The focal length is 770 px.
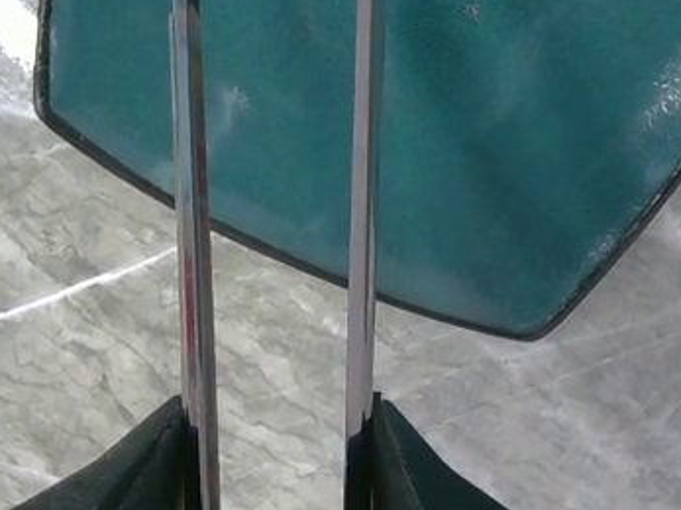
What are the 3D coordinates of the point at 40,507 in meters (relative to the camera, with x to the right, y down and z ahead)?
(-0.036, 0.030, 0.089)

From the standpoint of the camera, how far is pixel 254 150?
0.230 meters

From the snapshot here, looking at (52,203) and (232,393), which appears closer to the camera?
(52,203)

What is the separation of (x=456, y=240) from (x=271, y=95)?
69mm

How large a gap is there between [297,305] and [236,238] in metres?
0.039

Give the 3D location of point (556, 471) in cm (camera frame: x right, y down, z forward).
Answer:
(7.9, 8.0, 28.1)

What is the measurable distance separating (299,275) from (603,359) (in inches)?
4.23

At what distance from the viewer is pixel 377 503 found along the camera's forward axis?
0.114 meters

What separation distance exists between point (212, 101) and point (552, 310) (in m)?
0.118

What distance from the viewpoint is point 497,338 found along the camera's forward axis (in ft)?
0.868

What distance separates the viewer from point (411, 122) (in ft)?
0.745

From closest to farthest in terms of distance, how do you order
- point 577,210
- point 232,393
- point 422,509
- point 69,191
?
1. point 422,509
2. point 577,210
3. point 69,191
4. point 232,393

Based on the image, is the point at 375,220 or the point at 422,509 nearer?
the point at 422,509

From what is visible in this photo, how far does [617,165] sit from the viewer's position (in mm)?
225

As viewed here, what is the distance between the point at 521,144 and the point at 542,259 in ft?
0.114

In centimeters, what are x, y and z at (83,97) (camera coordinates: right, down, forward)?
(-7.3, -4.5, 22.0)

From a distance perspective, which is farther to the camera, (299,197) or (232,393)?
(232,393)

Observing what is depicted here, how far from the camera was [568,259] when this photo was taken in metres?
0.232

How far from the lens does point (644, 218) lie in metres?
0.227

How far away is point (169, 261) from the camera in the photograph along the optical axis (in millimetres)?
262

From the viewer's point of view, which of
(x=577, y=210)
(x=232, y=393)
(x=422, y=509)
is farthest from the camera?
(x=232, y=393)

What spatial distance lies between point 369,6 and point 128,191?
0.098 meters

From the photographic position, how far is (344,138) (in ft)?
0.750
